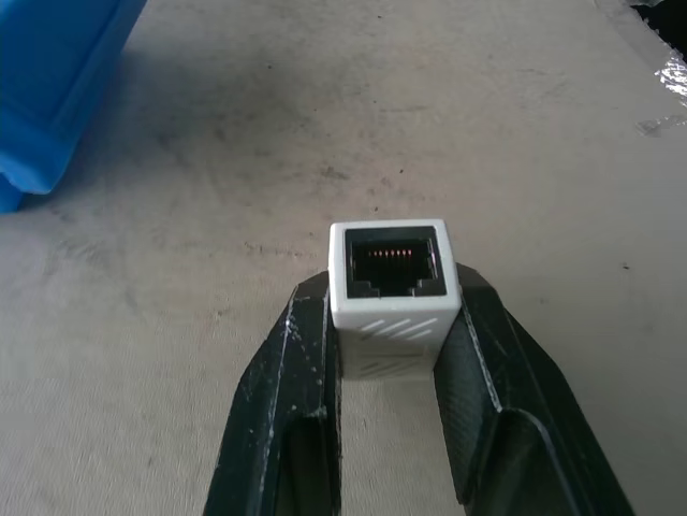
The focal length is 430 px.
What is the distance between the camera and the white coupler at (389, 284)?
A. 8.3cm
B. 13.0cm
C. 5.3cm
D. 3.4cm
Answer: A
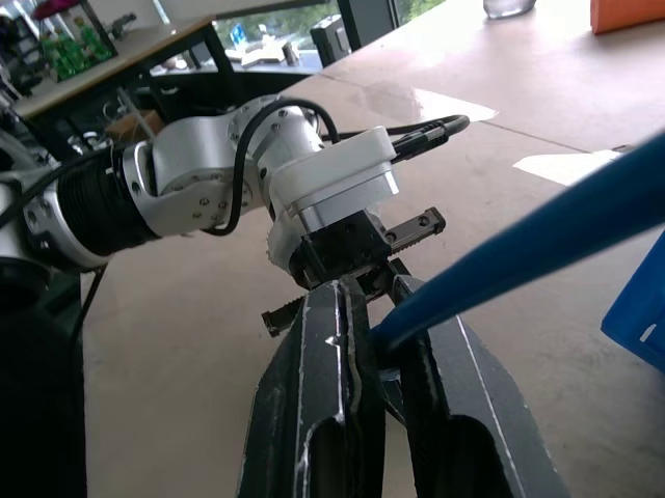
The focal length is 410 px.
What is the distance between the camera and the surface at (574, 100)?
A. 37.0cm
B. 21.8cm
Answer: A
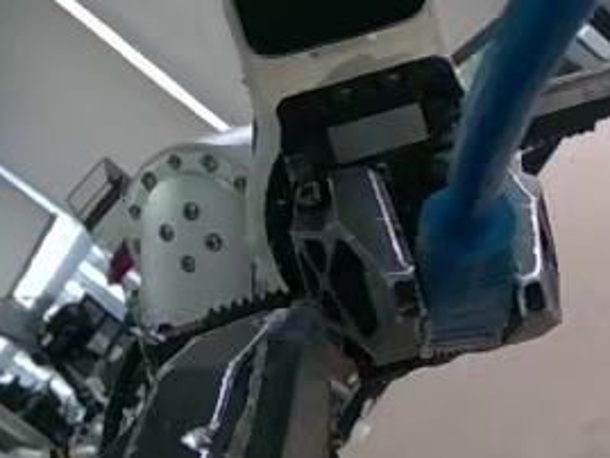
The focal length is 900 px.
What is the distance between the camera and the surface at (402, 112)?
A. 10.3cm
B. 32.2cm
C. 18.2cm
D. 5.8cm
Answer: C
